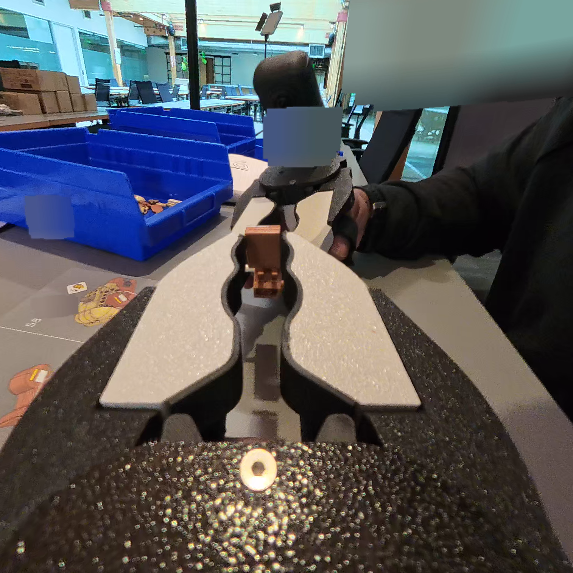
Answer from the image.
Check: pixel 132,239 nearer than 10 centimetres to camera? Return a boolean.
false

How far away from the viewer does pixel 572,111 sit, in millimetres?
I'd estimate 273 millimetres.

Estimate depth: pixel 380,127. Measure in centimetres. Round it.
115 centimetres from the camera.

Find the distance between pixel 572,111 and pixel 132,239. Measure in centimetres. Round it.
43 centimetres or so.

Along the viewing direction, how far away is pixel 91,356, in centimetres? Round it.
I'd say 7 centimetres.

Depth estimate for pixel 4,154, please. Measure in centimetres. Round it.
Roughly 30 centimetres from the viewpoint.

